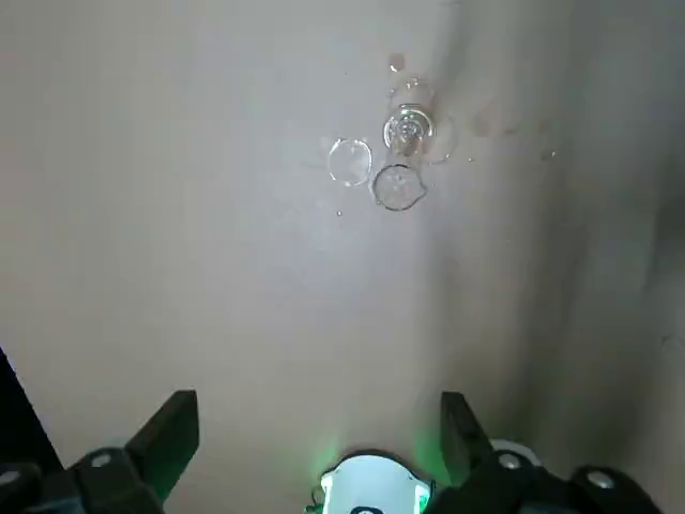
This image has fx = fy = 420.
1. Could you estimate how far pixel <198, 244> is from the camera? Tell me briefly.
Pixel <198, 244> appears at a camera distance of 58.2 centimetres.
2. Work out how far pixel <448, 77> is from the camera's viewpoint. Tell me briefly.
Looking through the camera, pixel <448, 77> is about 44.0 centimetres away.
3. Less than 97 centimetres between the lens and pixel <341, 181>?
Yes.
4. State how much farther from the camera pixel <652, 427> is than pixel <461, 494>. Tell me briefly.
Pixel <652, 427> sits deeper in the scene than pixel <461, 494>, by 50.9 centimetres.
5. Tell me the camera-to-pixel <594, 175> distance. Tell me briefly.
From the lens, pixel <594, 175> is about 45.8 centimetres away.
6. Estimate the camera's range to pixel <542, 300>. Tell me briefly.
Measured from the camera, pixel <542, 300> is 53.2 centimetres away.
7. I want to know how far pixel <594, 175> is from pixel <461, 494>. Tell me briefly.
In the real scene, pixel <594, 175> and pixel <461, 494> are separated by 47.9 centimetres, point to point.
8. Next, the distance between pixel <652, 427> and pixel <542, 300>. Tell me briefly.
The distance from pixel <652, 427> to pixel <542, 300> is 26.9 centimetres.
